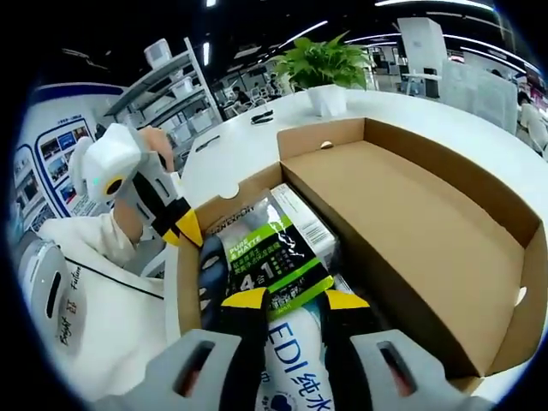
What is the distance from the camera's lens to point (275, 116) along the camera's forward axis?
2.817 feet

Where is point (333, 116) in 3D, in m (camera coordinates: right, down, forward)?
(0.170, -0.347, 0.607)

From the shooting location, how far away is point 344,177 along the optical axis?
0.582 feet

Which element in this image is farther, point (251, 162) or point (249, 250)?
point (251, 162)

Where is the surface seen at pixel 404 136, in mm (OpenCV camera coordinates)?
(157, -98, 194)

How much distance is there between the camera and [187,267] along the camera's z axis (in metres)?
0.17

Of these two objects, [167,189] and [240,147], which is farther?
[240,147]

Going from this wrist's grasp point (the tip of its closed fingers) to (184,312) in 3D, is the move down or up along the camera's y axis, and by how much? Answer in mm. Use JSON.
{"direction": "down", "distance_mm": 33}

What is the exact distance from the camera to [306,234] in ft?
0.54

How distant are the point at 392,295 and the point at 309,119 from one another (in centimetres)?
69.1

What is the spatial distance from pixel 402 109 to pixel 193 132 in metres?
2.34

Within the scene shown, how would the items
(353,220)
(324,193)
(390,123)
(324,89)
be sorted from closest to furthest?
(353,220) < (324,193) < (390,123) < (324,89)

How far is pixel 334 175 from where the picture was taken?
0.598 ft

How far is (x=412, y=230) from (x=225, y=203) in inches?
8.25

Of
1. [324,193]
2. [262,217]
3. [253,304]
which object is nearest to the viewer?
[253,304]

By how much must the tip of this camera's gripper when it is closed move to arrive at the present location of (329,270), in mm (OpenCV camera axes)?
(29, 5, 40)

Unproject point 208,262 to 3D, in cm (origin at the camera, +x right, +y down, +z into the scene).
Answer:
(-8.8, 5.9, 17.8)

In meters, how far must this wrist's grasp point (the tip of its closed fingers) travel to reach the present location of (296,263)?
0.02

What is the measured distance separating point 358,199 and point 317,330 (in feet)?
0.36

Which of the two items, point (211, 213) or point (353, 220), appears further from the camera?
point (211, 213)

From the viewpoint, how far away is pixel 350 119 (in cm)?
24.8

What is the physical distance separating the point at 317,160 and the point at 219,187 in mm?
303

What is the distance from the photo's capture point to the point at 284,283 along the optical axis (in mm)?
132

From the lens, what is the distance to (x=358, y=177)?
176mm

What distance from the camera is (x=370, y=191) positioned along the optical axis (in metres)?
0.15

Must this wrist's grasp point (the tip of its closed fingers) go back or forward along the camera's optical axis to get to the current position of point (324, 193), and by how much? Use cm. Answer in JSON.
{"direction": "forward", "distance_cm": 3.1}

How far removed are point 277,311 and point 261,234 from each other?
8.2cm
